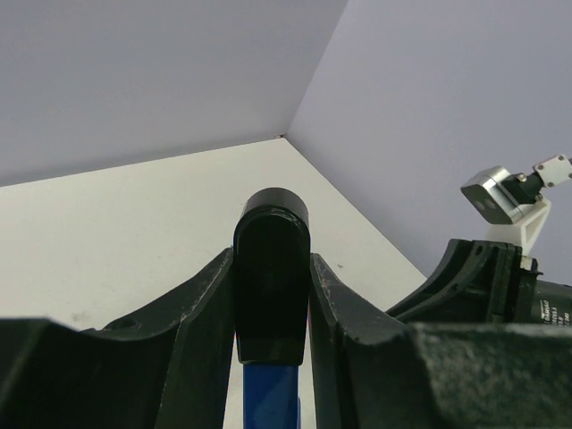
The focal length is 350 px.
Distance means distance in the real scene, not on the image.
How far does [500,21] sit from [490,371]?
2.472 feet

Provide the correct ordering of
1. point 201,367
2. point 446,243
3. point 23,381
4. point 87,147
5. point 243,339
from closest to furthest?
point 23,381
point 201,367
point 243,339
point 87,147
point 446,243

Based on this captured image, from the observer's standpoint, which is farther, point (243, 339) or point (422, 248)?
point (422, 248)

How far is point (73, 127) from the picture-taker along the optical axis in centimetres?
54.7

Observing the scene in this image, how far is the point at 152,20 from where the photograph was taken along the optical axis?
0.507m

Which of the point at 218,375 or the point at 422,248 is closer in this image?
the point at 218,375

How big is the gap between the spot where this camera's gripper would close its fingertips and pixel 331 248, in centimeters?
58.2

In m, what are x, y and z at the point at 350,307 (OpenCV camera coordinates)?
(0.016, 0.022, 0.086)

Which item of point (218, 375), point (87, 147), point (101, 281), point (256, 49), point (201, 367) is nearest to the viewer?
point (201, 367)

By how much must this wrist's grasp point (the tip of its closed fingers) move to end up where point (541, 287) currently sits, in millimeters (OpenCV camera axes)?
(191, 33, 102)

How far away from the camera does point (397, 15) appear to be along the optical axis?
0.704 metres

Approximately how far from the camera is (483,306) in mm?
242

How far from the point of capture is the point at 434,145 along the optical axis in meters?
0.726

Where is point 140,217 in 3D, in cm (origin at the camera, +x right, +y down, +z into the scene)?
(-24.2, -0.1, 59.2)

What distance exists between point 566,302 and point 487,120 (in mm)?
505

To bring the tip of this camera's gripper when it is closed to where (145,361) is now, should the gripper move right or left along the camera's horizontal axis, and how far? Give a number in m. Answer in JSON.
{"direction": "left", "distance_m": 0.017}

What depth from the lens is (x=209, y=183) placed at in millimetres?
716

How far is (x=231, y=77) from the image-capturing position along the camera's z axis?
69.0 centimetres

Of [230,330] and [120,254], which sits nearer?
[230,330]

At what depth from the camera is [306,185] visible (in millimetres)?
840

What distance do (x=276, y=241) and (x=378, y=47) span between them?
0.758 meters

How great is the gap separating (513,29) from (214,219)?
0.612 m

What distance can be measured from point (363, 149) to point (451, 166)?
0.206 metres

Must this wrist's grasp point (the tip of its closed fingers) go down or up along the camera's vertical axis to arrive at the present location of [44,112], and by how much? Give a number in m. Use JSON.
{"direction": "up", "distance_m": 0.170}

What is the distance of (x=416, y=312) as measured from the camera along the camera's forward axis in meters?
0.259

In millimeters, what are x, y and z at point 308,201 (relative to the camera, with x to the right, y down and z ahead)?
(56, -38, 801)

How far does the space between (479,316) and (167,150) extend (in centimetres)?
64.0
